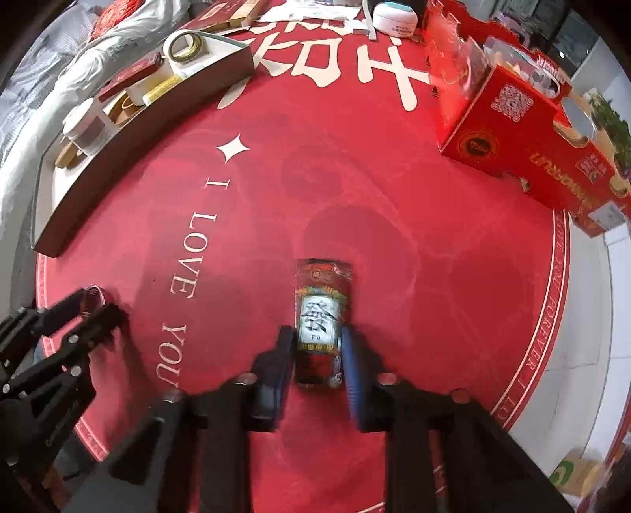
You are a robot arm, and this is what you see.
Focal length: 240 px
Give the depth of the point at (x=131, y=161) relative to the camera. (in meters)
0.156 meters
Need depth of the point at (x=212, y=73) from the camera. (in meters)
0.147 meters
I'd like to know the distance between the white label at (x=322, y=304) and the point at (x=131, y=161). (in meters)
0.210 meters
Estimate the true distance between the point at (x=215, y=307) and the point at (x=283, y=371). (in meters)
0.066 meters
